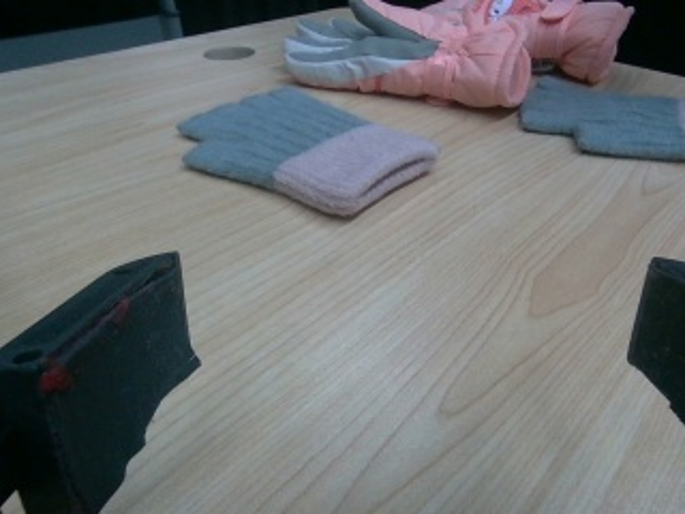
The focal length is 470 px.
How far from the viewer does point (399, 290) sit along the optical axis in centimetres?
18.8

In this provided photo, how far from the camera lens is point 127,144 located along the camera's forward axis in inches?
11.78

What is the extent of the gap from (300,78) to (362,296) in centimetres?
25.0

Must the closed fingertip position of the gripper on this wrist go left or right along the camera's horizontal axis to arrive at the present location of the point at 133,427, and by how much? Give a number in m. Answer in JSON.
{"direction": "left", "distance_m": 0.049}

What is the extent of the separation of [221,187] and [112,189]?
0.058m

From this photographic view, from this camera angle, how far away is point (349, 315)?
0.178 m

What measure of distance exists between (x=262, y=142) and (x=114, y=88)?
0.608ft

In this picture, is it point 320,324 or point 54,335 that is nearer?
point 54,335

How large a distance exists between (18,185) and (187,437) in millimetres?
200

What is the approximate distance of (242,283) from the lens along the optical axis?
0.193 m

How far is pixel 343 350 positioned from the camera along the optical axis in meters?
0.164

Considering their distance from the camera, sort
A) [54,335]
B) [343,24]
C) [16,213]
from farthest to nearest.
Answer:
1. [343,24]
2. [16,213]
3. [54,335]

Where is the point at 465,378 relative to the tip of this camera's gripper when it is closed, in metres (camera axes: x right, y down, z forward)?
(0.026, 0.033, 0.041)

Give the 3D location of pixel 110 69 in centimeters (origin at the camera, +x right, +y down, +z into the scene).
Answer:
(-20.7, -16.8, 42.4)

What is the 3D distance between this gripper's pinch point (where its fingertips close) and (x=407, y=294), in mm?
74

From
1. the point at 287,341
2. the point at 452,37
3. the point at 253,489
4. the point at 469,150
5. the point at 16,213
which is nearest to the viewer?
the point at 253,489

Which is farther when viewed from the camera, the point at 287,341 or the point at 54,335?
the point at 287,341

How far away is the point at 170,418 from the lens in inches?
5.69

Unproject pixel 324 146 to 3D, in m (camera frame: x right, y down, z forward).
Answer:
(-0.010, -0.062, 0.264)

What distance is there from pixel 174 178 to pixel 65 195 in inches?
2.17

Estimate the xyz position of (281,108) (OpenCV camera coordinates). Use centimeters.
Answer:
(-4.1, -10.1, 32.0)

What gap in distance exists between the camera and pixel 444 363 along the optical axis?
159 millimetres

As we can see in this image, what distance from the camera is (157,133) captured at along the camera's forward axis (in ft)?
1.026

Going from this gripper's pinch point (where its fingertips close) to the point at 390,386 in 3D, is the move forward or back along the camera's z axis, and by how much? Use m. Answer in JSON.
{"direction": "forward", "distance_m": 0.039}

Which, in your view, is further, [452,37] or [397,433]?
[452,37]

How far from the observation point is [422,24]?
36.9 cm
